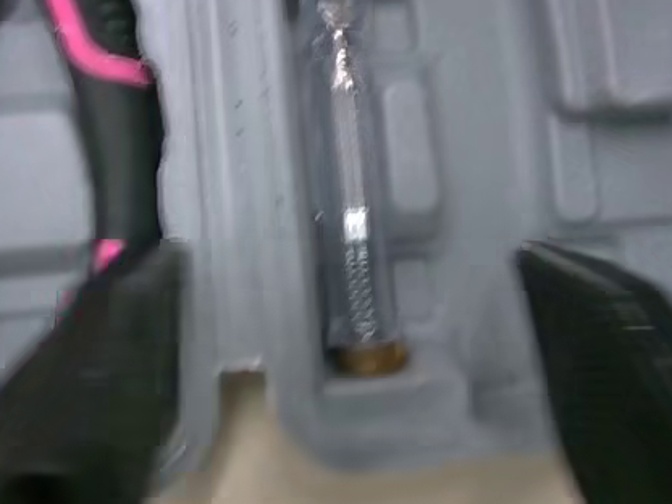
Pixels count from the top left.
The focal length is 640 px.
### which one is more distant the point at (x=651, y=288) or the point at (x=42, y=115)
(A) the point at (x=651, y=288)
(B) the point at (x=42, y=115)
B

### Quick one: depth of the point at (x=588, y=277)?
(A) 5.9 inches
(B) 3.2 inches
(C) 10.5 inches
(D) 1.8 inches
B

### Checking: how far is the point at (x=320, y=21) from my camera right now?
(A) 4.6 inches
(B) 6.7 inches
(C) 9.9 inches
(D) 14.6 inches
A

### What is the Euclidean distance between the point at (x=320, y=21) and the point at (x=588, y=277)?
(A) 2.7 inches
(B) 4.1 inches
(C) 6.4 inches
A

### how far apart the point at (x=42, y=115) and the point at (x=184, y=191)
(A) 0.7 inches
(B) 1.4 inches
B

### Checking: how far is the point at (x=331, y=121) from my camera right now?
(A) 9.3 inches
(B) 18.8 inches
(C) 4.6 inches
C

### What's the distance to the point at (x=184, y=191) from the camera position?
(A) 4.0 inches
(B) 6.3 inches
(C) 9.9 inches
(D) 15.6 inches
A

